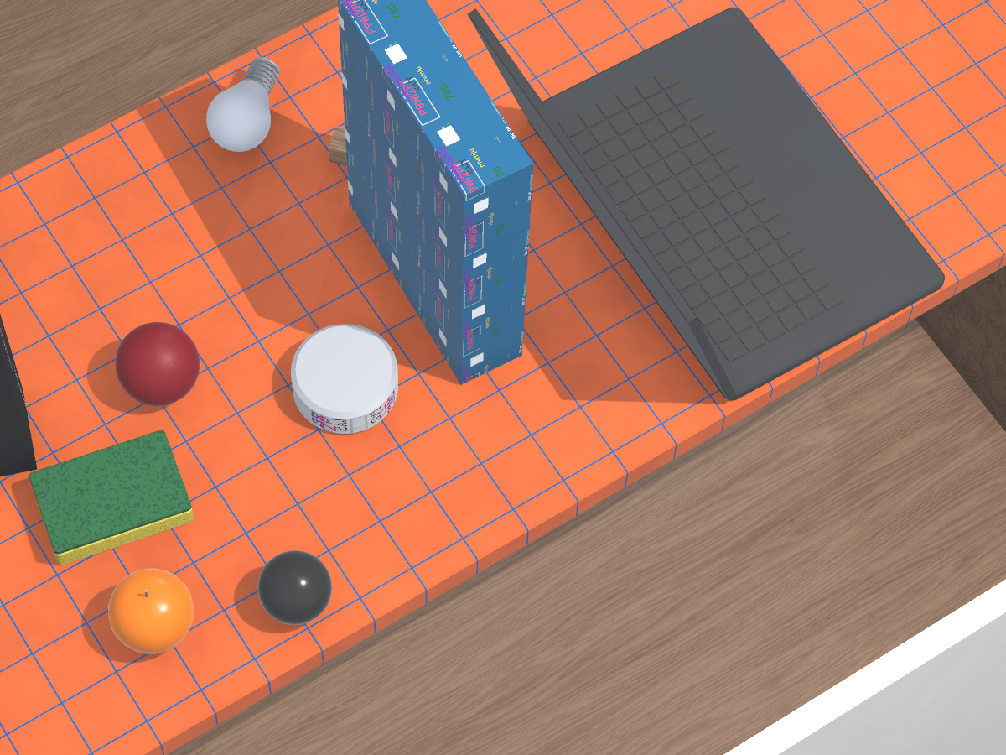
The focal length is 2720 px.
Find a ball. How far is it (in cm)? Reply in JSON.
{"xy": [294, 587], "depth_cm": 204.8}
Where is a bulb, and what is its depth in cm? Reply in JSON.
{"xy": [244, 108], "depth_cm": 224.4}
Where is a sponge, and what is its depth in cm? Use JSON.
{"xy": [111, 497], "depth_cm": 210.7}
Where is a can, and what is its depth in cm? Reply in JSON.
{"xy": [344, 378], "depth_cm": 215.1}
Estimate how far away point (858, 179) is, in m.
2.272
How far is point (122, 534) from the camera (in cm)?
210.2
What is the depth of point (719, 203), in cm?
225.9
